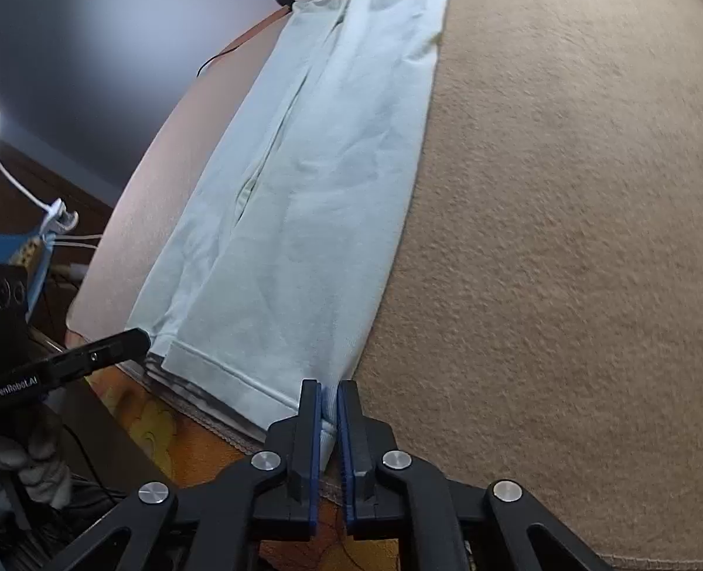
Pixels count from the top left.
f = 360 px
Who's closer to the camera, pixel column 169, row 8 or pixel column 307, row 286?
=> pixel column 307, row 286
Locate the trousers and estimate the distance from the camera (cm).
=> column 307, row 182, 19.6 centimeters
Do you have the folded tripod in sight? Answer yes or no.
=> No
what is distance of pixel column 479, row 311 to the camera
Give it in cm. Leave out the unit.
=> 12.5
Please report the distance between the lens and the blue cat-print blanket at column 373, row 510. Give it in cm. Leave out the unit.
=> Not in view
